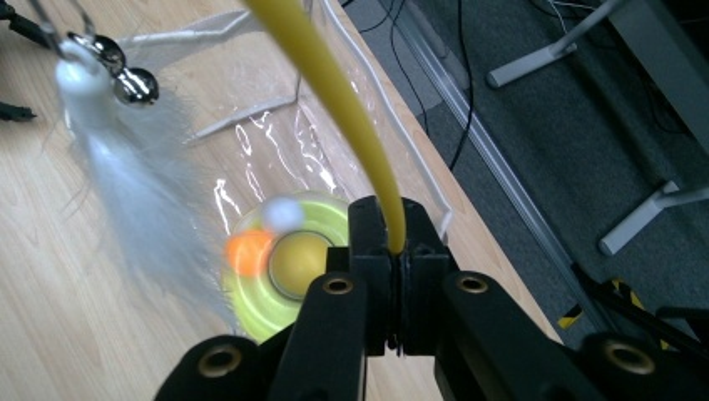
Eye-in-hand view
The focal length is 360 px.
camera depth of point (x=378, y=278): 0.082 m
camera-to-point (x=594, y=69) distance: 1.610 m
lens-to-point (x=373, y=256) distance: 0.082 m
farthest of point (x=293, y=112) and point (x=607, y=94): Point (x=607, y=94)
